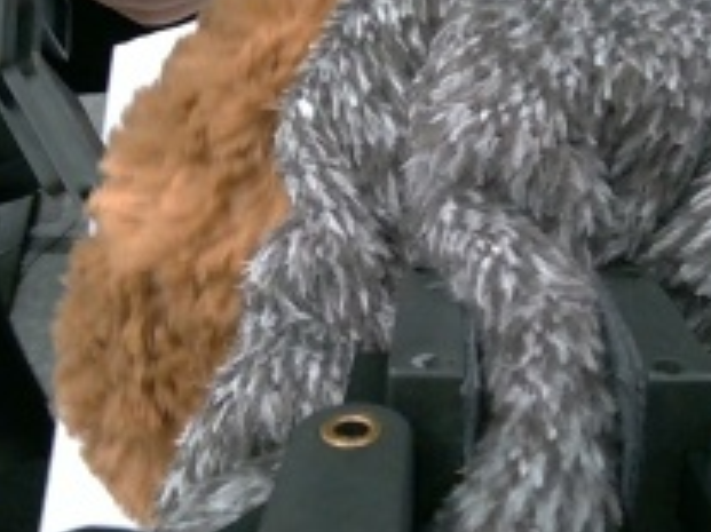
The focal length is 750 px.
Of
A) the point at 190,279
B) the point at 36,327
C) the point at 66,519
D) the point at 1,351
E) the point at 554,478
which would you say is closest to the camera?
the point at 554,478

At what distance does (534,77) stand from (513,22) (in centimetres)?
1.3

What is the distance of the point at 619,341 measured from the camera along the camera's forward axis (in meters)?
0.080

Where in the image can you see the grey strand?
(527, 413)

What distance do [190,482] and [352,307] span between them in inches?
1.12

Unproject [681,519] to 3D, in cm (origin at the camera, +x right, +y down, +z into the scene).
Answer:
(3.4, 2.6, 7.4)

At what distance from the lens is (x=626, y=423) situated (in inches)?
3.01

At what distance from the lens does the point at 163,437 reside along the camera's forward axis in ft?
0.527

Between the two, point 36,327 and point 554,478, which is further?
point 36,327

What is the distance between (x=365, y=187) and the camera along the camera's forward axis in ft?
0.344

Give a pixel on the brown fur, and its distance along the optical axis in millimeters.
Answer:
(166, 259), 152 millimeters

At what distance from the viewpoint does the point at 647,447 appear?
0.240 ft

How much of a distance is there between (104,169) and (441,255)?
0.308 ft

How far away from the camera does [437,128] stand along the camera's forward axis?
0.096 metres

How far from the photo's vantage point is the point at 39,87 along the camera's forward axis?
162 millimetres

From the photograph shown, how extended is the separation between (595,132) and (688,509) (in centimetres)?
4.8

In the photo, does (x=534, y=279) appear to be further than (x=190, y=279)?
No

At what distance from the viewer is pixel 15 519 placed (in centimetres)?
37.4

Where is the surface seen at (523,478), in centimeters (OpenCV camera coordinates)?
(1.7, 2.1, 7.3)
